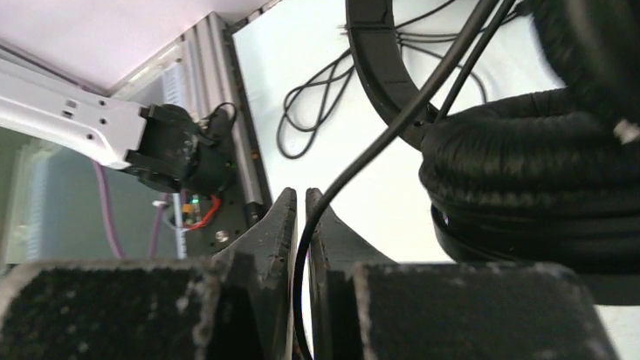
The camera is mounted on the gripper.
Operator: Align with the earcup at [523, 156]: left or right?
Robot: The earcup at [523, 156] is positioned to the gripper's right.
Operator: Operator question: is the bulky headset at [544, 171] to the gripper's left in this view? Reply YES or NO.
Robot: NO
